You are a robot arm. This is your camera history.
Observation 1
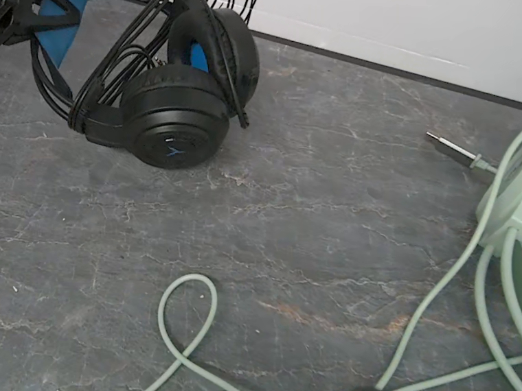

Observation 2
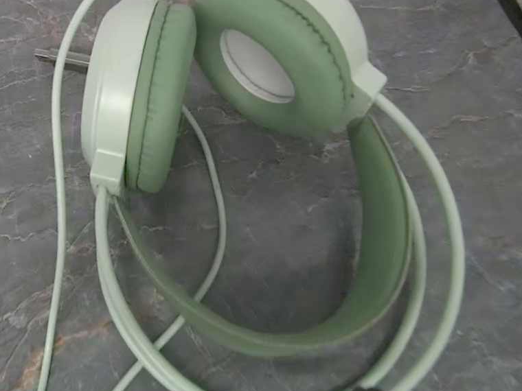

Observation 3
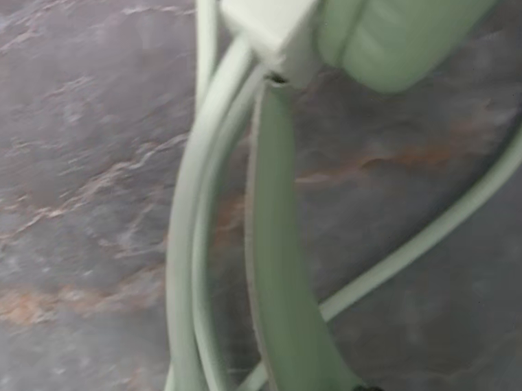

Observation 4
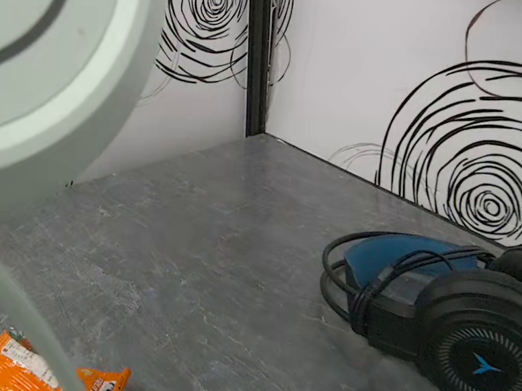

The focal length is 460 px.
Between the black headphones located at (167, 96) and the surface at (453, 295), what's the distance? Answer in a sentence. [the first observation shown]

They're about 26.7cm apart.

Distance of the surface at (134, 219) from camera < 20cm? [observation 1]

No.

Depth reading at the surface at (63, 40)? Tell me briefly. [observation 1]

41.0cm from the camera.

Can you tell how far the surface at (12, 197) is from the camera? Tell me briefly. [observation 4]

7.1cm from the camera.

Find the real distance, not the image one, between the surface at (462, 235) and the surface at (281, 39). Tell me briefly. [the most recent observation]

Somewhere around 46.0cm.

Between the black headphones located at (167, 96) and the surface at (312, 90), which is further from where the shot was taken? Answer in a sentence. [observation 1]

The surface at (312, 90) is the more distant one.

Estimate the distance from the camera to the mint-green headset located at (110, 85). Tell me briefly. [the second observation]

Roughly 20.5cm from the viewpoint.

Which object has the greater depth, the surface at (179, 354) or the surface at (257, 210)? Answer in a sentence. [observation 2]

That would be the surface at (257, 210).

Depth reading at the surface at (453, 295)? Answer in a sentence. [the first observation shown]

It's roughly 42.1cm from the lens.

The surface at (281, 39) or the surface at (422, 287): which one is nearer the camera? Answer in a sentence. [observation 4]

The surface at (422, 287) is closer.

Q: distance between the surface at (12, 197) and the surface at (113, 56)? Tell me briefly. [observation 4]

Around 3.0cm, point to point.

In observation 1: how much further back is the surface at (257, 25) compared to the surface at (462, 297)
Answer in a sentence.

Depth difference is 22.0cm.

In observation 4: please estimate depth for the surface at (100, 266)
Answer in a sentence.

I'd estimate 54.7cm.

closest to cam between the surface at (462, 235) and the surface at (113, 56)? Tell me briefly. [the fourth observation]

The surface at (113, 56), I think.

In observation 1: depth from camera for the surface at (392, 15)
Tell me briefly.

Depth: 58.8cm.

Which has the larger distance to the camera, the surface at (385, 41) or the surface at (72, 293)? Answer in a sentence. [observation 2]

The surface at (385, 41) is the more distant one.

